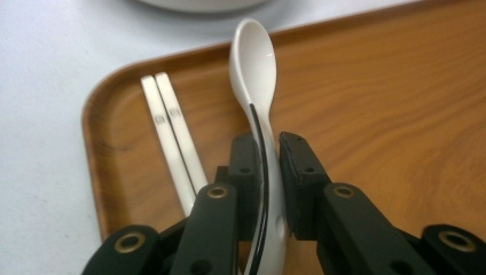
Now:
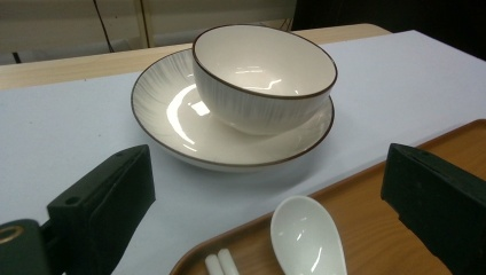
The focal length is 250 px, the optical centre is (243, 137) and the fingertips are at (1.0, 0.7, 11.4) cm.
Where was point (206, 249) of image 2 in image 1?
[142, 69]
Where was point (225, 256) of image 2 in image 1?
[163, 79]
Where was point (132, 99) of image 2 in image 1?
out of view
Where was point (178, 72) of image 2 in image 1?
out of view
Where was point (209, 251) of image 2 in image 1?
[145, 72]
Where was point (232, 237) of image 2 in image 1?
[172, 63]
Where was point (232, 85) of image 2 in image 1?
out of view
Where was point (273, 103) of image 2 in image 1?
out of view
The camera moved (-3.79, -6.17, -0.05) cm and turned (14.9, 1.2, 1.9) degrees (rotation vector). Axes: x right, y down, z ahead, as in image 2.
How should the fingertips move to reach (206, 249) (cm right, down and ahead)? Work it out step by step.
In image 1: (142, 69)
Lens distortion: small
Without the rotation = (142, 69) rotated by (-14.9, -1.2, -1.9) degrees = (138, 139)
Disparity in y = 139 - 249 = -110 px
Pixels from centre = 139 - 137 = 2 px
Depth = (focal length × move down - pixels from centre × move ahead) / disparity = (250 × (-6.17) - 2 × (-0.05)) / (-110) = (-1542.5 - (-0.1)) / (-110) = -1542.4 / (-110) = 14.0 cm
Right of the camera = (x - centre x) × depth / focal length = (206 - 243) × 14.0 / 250 = -2.1 cm
Down from the camera = (y - centre y) × depth / focal length = (249 - 137) × 14.0 / 250 = 6.3 cm
Offset = (right, down, depth) - fingertips = (-2.1, 6.3, 14.0) - (1.0, 0.7, 11.4) = (-3.1, 5.6, 2.6) cm
If I closed now, would that point be between the fingertips? no
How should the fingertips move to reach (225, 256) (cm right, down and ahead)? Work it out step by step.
In image 1: (163, 79)
Lens distortion: small
Without the rotation = (163, 79) rotated by (-14.9, -1.2, -1.9) degrees = (158, 148)
Disparity in y = 148 - 256 = -108 px
Pixels from centre = 148 - 137 = 11 px
Depth = (focal length × move down - pixels from centre × move ahead) / disparity = (250 × (-6.17) - 11 × (-0.05)) / (-108) = (-1542.5 - (-0.55)) / (-108) = -1541.95 / (-108) = 14.3 cm
Right of the camera = (x - centre x) × depth / focal length = (225 - 243) × 14.3 / 250 = -1.0 cm
Down from the camera = (y - centre y) × depth / focal length = (256 - 137) × 14.3 / 250 = 6.8 cm
Offset = (right, down, depth) - fingertips = (-1.0, 6.8, 14.3) - (1.0, 0.7, 11.4) = (-2.0, 6.1, 2.9) cm
If I closed now, would that point be between the fingertips? no
